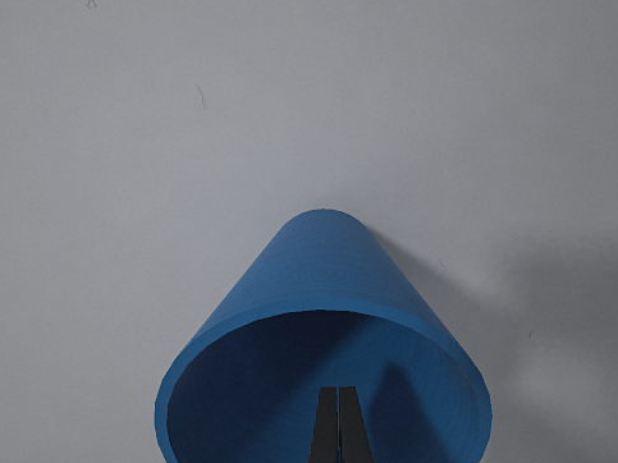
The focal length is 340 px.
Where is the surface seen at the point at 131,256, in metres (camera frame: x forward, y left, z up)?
(0.188, 0.096, -0.014)

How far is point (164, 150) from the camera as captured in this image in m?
0.167

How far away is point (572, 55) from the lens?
0.145 meters

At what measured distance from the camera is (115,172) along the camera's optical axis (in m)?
0.172

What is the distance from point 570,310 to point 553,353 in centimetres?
3.2

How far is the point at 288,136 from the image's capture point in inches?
6.38

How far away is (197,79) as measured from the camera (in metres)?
0.156

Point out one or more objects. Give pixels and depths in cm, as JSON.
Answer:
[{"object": "cup", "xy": [283, 365], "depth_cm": 14.5}]

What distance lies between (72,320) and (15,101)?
0.390 feet

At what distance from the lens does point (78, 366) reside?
21.6 centimetres

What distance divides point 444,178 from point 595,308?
126 millimetres

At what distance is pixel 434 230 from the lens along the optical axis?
0.175 meters

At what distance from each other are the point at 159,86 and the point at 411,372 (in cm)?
16.1

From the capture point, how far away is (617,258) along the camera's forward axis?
6.90 inches

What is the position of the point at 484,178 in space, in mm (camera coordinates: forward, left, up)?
(164, -87, 26)
